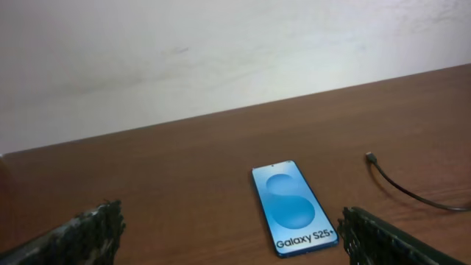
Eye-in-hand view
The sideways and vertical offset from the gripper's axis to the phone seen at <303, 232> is 3.2 inches right and 6.3 inches down.
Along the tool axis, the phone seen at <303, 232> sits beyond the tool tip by 5.2 inches.
